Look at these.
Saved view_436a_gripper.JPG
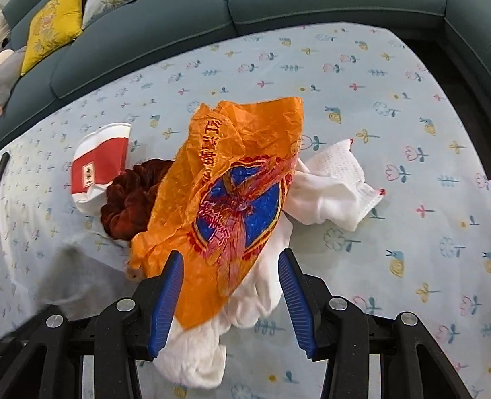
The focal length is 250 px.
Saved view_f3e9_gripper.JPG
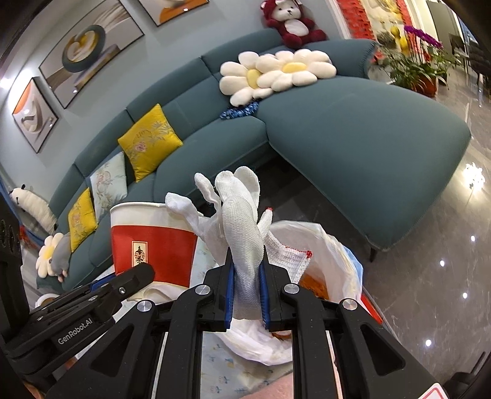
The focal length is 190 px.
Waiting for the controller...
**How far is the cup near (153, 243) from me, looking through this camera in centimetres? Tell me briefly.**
Close to 14.6 cm.

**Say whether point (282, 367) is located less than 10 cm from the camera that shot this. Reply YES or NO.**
NO

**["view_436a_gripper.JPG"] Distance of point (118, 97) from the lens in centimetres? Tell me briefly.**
Around 31.1 cm.

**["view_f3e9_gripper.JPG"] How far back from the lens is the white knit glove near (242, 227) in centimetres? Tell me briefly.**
Approximately 10.5 cm.

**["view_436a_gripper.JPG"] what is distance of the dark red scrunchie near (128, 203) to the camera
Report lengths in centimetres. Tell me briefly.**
It's about 17.6 cm away.

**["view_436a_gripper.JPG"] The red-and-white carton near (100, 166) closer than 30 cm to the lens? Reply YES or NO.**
YES

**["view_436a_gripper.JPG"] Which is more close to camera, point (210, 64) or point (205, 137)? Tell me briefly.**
The closer one is point (205, 137).

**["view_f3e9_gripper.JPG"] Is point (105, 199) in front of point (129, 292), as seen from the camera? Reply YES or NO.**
NO

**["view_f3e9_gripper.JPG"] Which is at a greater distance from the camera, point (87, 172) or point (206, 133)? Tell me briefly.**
The more distant is point (87, 172).

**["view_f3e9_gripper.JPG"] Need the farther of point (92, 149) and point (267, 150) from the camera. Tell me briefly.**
Point (92, 149) is the more distant one.

